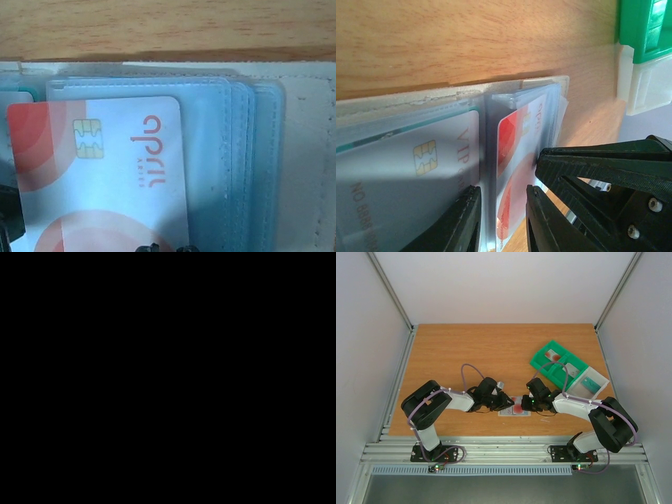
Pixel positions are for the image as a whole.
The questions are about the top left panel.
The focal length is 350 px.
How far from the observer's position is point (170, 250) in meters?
0.093

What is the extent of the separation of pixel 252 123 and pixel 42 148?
0.060 meters

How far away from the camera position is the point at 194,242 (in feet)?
0.299

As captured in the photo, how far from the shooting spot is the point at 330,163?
0.265ft

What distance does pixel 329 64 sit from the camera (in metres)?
0.079

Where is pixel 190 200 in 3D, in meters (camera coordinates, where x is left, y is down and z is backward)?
(-0.006, 0.019, -0.090)

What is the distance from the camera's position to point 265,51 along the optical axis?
0.086 m

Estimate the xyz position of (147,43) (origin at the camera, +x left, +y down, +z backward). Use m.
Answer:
(0.006, -0.023, -0.099)

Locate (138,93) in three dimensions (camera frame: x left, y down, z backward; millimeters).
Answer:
(8, -8, -91)

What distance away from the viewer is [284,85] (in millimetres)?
81

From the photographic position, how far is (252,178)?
8.4 centimetres

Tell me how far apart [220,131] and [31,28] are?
0.245 ft

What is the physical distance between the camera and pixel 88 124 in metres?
0.095

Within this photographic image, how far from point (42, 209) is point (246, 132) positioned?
2.58 inches

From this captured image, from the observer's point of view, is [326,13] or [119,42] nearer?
[326,13]

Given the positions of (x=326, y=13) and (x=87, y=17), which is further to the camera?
(x=87, y=17)

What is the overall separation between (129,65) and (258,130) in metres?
0.042

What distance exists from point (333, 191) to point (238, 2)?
5.1 cm

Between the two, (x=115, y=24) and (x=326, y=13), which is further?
(x=115, y=24)

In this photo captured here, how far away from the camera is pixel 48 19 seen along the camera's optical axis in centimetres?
11.3
